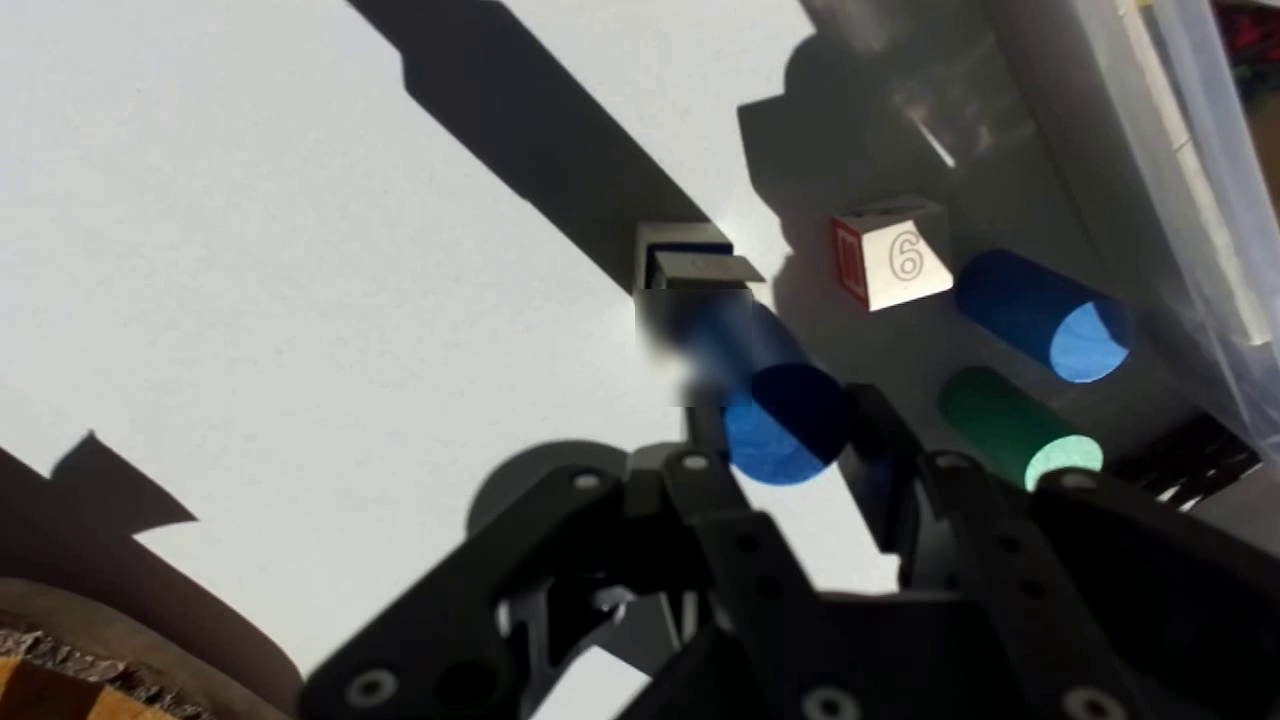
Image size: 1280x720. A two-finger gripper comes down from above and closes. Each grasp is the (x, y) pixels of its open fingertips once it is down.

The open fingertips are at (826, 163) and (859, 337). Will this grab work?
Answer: Yes

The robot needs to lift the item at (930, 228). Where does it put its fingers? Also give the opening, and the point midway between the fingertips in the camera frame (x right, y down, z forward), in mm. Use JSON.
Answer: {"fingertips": [[842, 323], [920, 155]], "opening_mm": 66, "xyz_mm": [86, -44, 268]}

